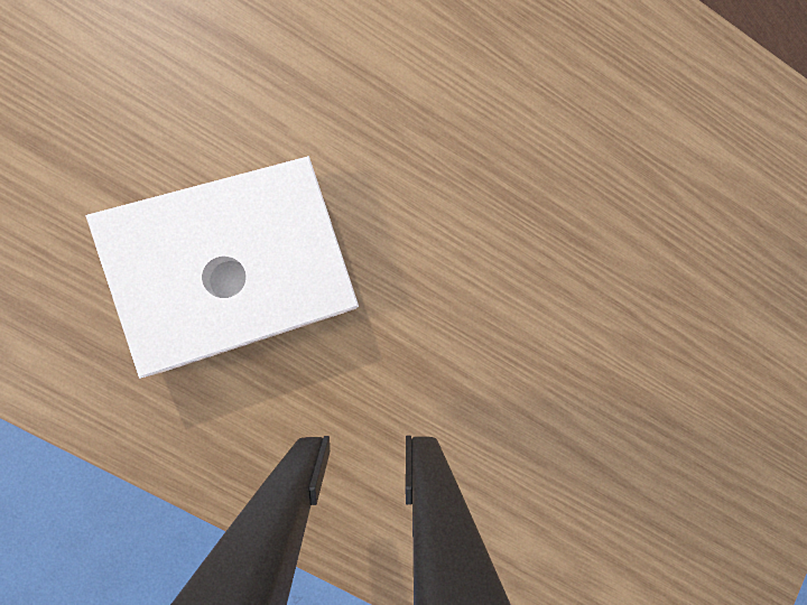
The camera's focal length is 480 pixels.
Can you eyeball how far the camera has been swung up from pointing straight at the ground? 10°
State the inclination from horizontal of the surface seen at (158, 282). 0°
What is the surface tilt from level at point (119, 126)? 0°
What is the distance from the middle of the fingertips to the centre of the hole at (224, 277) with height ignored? 57 mm
